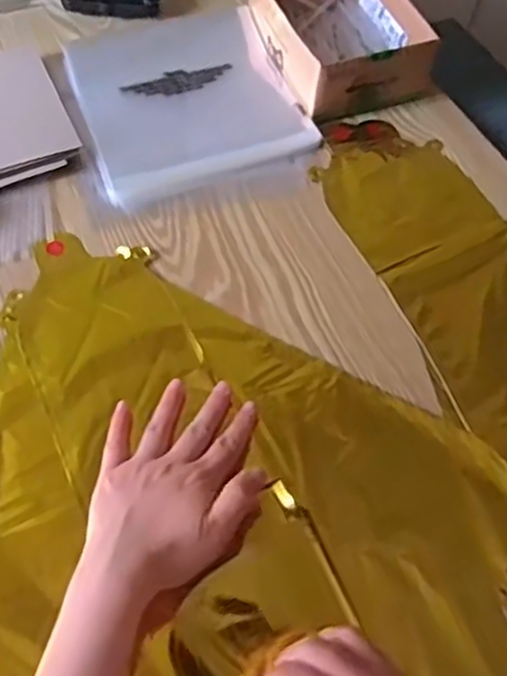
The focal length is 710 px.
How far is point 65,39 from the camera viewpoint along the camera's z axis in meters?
0.730

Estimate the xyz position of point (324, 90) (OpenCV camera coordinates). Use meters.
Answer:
(0.065, -0.230, 0.642)

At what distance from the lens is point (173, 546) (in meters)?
0.420

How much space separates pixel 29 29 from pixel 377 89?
15.28 inches

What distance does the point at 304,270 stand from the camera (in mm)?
592

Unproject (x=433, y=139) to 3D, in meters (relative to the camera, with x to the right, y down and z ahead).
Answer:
(0.171, -0.192, 0.678)

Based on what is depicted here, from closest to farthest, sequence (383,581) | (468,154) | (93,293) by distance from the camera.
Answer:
(383,581) < (93,293) < (468,154)

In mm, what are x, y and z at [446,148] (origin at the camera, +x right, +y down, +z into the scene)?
(180, -182, 672)

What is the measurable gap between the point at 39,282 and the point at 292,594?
303 millimetres

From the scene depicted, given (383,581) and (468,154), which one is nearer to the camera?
(383,581)

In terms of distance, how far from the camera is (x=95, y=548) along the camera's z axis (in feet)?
1.402

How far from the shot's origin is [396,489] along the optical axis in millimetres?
499

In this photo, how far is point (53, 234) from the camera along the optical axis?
1.957 feet

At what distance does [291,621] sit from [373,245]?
306 mm

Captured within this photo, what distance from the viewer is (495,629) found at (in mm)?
462

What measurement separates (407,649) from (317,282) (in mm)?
265

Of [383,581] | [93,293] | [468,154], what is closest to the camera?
[383,581]

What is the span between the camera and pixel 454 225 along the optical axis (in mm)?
621

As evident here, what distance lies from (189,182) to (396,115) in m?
0.221

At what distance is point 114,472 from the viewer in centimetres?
47.2

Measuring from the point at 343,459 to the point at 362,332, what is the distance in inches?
4.20

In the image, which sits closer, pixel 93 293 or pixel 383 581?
pixel 383 581
